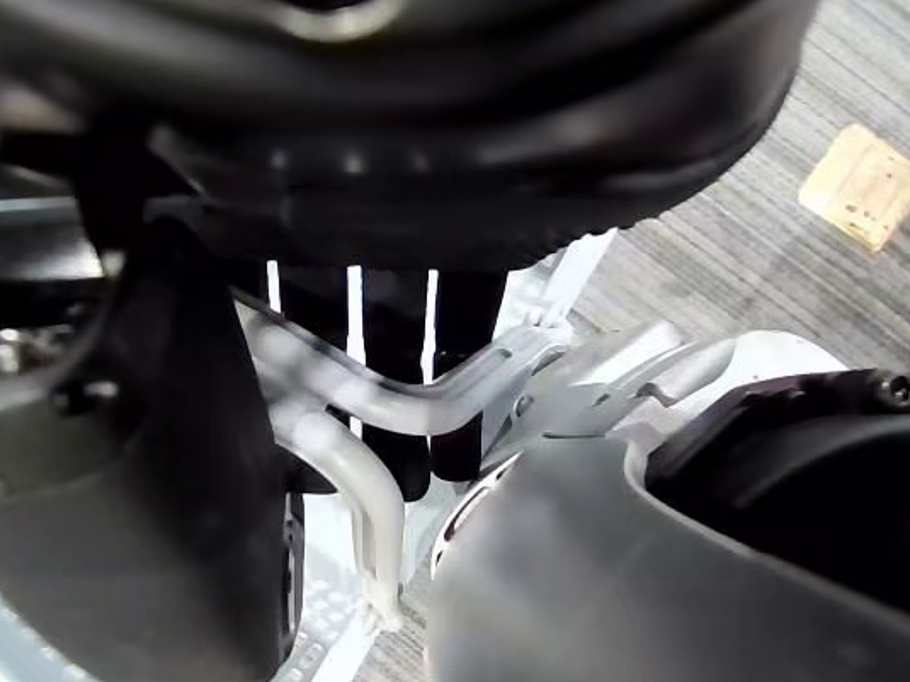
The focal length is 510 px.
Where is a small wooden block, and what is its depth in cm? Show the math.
Location: (863, 186)
Edge pixels: (823, 159), (905, 217)
Span in pixels = √((905 - 823)² + (217 - 159)²) = 100 px
Actual span ≈ 11.4 cm
Distance = focal length × actual span / span in pixels = 510 × 11.4 / 100 = 58.1 cm
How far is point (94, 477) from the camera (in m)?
0.05
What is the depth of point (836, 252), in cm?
59.8
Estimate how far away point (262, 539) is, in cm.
6.8
